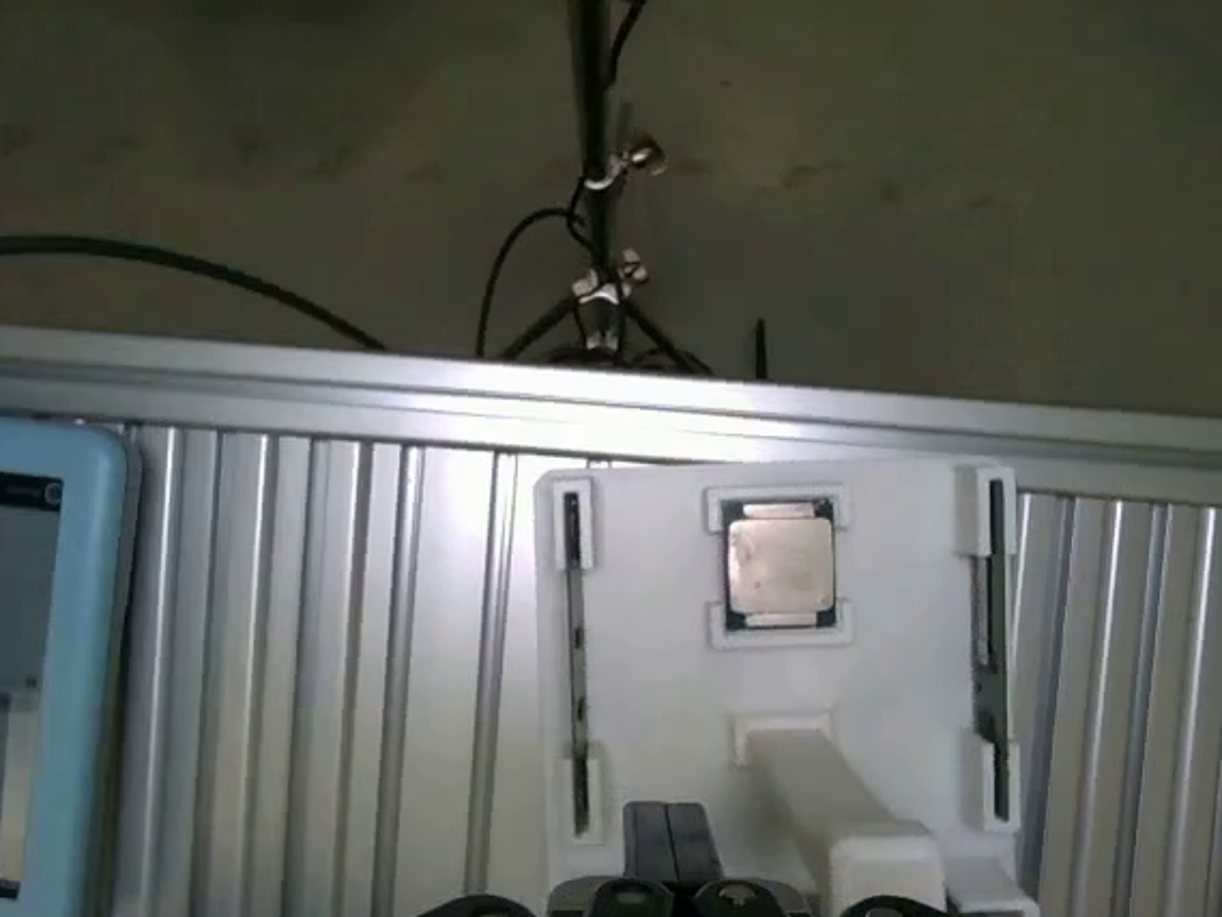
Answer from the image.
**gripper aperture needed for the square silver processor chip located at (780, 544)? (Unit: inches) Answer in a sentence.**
The width of the square silver processor chip located at (780, 544) is 1.7 in.

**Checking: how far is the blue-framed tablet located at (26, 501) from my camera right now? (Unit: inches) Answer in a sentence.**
The blue-framed tablet located at (26, 501) sits 12.7 in from the camera.

